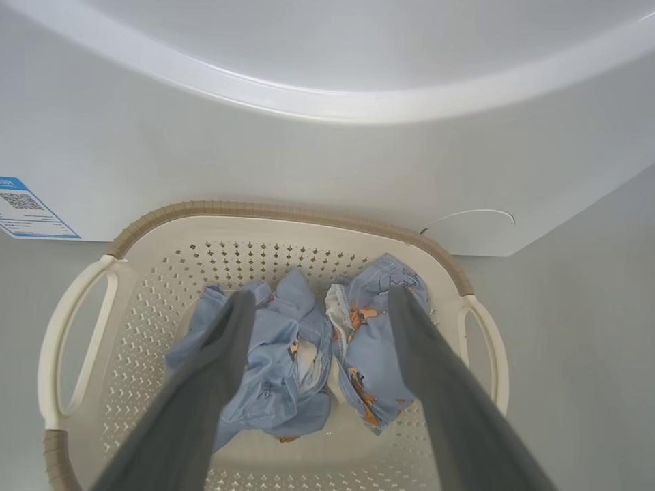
Range to the round cover seen at (475, 221) in m? -> 0.339 meters
Tell me how much more distant the blue label sticker seen at (3, 204) is than the surface at (464, 461). [m] -> 0.212 meters
I'd like the distance from the camera to the surface at (501, 125). [m] -> 0.211 meters
Depth ordering question: the surface at (147, 187) in front of the surface at (598, 86) relative to the camera? True or false? -> false
For this image, determine the depth of the surface at (146, 326). [m] -> 0.275 meters
Depth comparison between the surface at (465, 432) and the surface at (602, 161): which is farther? -> the surface at (602, 161)
